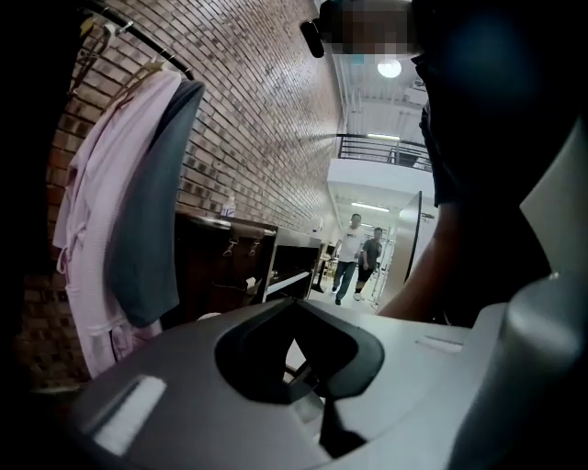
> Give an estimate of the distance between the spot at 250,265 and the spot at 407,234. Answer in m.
A straight line from the spot at 250,265 to the spot at 407,234 would be 1.79 m long.
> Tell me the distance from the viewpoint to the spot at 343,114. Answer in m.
Seen from the camera, the spot at 343,114 lies at a depth of 3.52 m.
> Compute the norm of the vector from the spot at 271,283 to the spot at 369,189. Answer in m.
The real-world distance between the spot at 271,283 and the spot at 369,189 is approximately 3.26 m.
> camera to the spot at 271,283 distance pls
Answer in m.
Measured from the camera, the spot at 271,283 is 0.71 m away.
